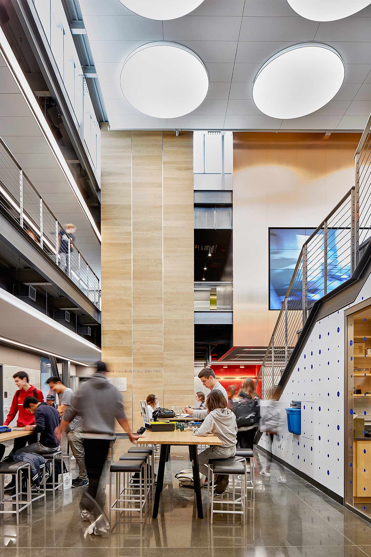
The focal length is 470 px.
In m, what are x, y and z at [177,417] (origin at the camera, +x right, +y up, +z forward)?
(-0.11, -2.06, 6.92)

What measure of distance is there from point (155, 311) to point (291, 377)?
468 centimetres

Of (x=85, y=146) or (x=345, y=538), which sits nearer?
(x=345, y=538)

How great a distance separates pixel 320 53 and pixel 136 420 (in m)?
8.61

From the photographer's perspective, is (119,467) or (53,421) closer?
(119,467)

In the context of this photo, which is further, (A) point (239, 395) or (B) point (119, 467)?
(A) point (239, 395)

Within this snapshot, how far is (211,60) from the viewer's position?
8125 millimetres

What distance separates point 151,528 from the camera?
4504 mm

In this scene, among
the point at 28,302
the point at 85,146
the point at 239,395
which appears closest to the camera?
the point at 239,395

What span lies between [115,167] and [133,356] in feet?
15.7

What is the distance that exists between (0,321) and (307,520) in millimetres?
6682

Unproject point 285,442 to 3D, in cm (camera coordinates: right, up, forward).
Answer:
(165, -270, 769)

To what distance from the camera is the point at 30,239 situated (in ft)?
23.1

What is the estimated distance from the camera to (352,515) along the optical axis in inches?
193

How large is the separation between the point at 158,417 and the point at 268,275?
22.0 feet

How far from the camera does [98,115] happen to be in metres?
12.2

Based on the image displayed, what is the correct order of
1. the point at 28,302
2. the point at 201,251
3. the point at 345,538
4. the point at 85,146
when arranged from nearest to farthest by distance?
the point at 345,538, the point at 28,302, the point at 85,146, the point at 201,251

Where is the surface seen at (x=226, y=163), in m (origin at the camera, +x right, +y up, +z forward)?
(1.14, 3.18, 12.90)

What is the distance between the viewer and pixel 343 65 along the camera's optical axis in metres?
8.13

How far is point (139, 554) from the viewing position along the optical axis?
3.87 metres

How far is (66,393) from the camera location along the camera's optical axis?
6777mm

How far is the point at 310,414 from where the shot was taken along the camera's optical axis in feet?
21.2

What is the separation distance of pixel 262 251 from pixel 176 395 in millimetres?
4226
